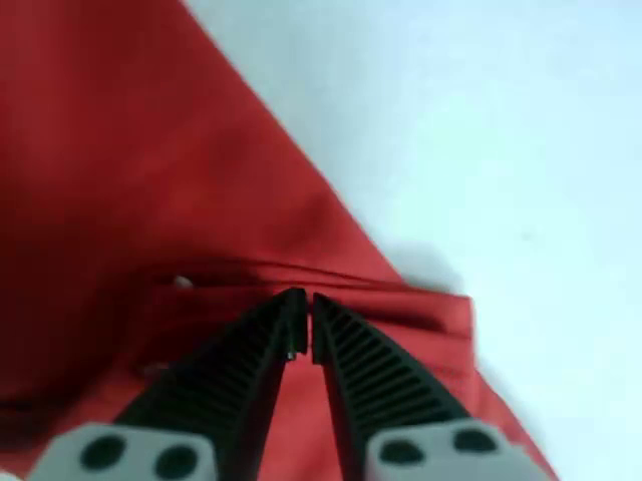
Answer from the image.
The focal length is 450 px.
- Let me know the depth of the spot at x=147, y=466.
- Its depth is about 6.9 centimetres.
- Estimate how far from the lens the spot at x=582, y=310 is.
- About 17.5 centimetres from the camera.
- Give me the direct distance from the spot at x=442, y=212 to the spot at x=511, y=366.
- I get 6.5 centimetres.
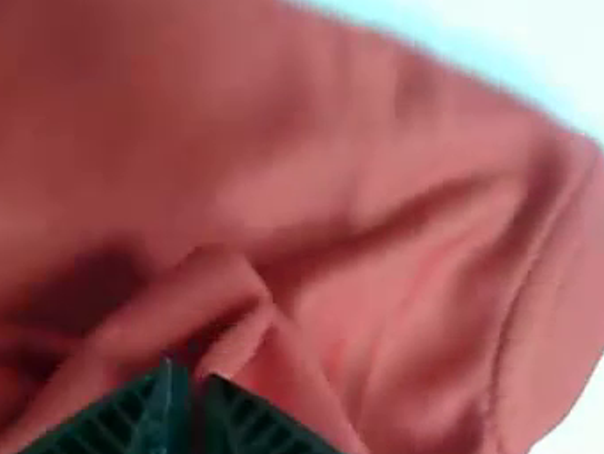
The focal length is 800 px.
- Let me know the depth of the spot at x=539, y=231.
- Its depth is about 16.9 centimetres.
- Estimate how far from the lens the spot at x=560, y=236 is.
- About 17.0 centimetres from the camera.
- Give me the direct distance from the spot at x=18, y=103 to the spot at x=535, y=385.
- I get 12.2 centimetres.
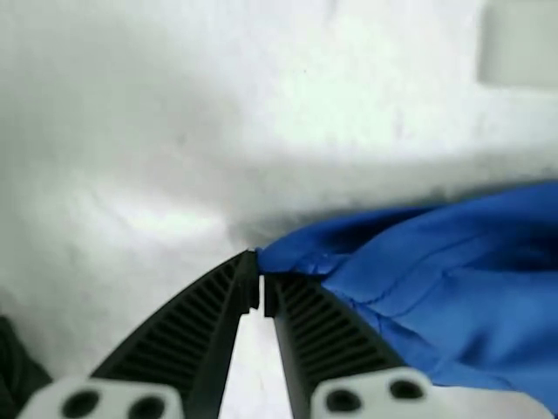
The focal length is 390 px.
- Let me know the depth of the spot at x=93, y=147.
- Its depth is about 13.2 centimetres.
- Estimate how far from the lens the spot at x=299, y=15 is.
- About 11.3 centimetres from the camera.
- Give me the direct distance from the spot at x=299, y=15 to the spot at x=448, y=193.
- I get 7.8 centimetres.
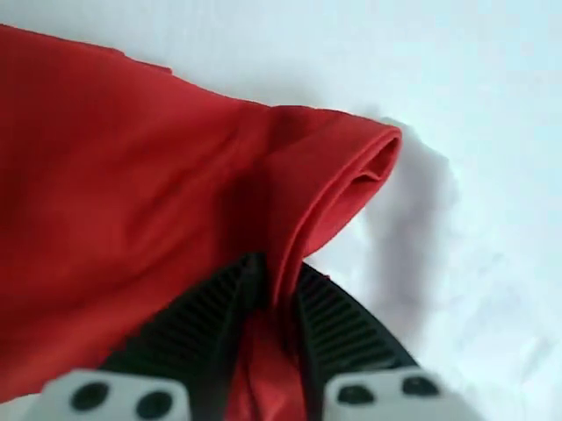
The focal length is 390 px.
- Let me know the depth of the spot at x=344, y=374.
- Its depth is about 8.0 centimetres.
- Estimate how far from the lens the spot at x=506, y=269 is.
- About 20.8 centimetres from the camera.
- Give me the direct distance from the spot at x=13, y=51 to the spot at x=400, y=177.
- I get 15.8 centimetres.
